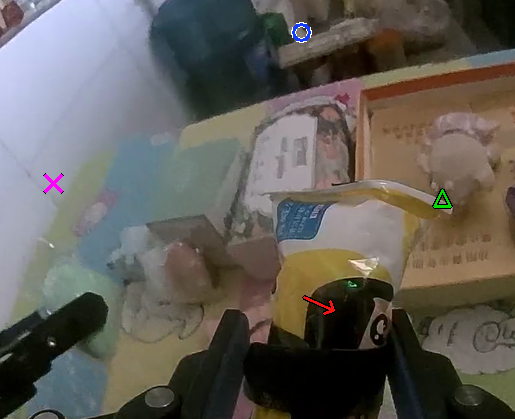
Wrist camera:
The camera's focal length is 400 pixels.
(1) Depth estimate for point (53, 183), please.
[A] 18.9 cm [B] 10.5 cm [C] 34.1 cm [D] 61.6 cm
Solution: D
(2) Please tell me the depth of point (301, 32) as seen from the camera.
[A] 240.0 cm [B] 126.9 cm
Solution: B
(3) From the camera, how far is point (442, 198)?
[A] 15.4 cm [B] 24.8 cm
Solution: B
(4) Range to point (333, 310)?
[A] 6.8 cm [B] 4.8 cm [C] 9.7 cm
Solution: C
